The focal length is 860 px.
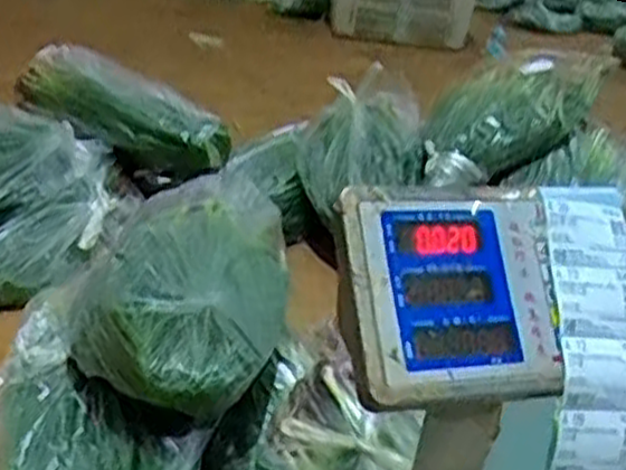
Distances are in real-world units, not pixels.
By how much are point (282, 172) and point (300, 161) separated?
0.044m

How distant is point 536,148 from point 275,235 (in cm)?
67.7

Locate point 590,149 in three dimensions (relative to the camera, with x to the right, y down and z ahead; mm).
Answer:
(536, -165, 1659)

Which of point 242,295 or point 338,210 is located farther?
point 242,295

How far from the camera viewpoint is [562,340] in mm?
601

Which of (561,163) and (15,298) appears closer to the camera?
(15,298)

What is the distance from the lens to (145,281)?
3.067 feet

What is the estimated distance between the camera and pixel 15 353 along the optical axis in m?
1.032

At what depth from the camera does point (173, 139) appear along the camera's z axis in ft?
5.427

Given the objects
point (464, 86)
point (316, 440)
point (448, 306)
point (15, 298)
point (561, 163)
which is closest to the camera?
point (448, 306)

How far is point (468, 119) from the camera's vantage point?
5.366ft

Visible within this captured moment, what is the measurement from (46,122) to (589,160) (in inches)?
40.29

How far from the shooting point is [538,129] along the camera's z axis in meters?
1.625

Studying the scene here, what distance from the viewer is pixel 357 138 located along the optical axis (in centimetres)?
176.2

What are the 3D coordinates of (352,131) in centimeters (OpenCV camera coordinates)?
(8.2, -21.3, 177.8)

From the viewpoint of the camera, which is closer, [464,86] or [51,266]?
[51,266]

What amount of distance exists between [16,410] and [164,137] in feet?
2.552

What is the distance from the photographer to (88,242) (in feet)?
5.068

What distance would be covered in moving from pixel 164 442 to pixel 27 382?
7.54 inches

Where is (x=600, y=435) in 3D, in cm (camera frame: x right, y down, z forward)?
(20.2, 14.1, 60.3)

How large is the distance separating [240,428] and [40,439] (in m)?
0.227

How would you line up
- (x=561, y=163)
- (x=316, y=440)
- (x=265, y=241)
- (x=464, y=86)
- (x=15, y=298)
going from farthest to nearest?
(x=464, y=86) → (x=561, y=163) → (x=15, y=298) → (x=265, y=241) → (x=316, y=440)

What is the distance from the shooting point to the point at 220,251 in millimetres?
1077
